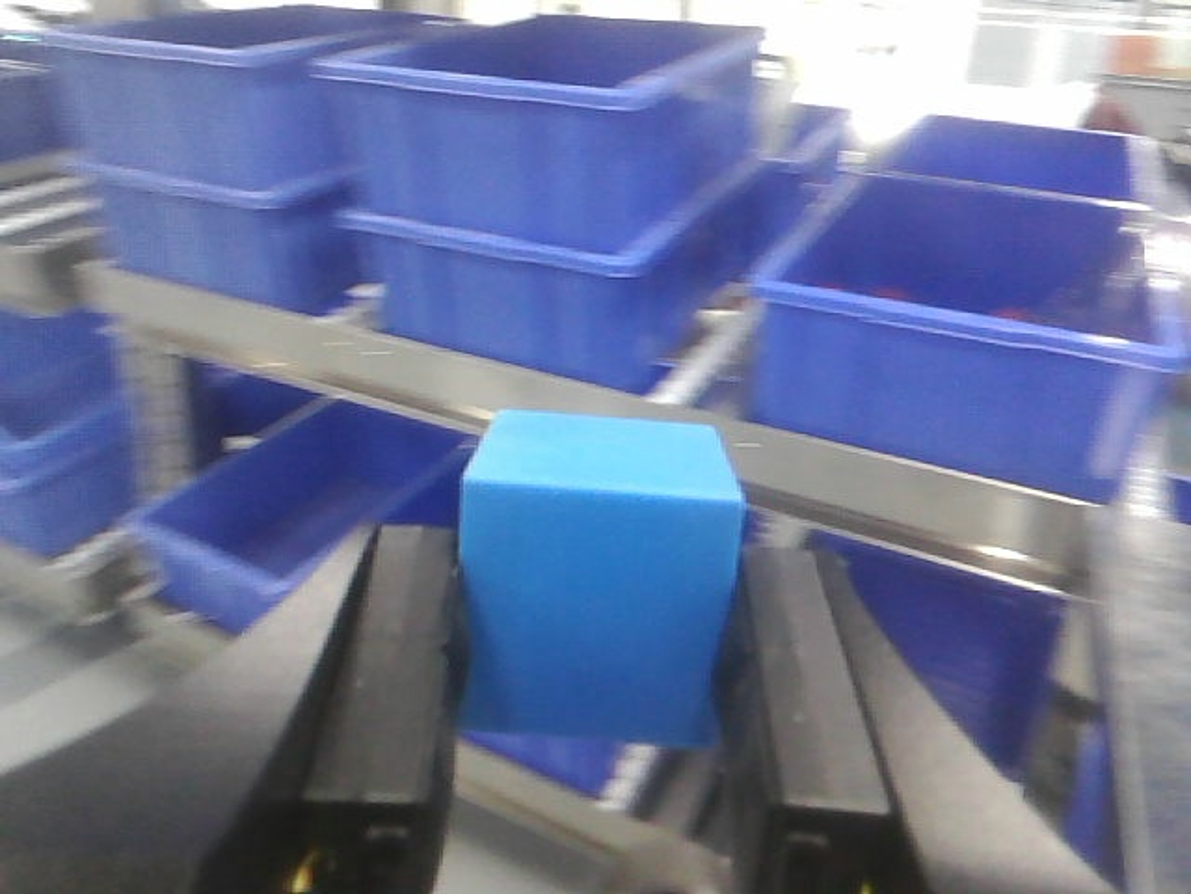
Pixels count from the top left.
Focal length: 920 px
Before the grasp: does the matte sky-blue cube fit within a 10 millimeters grip aperture?
Answer: No
What distance separates the matte sky-blue cube from the camera? A rough figure will do.
Answer: In camera coordinates, the matte sky-blue cube has a depth of 107 millimeters.
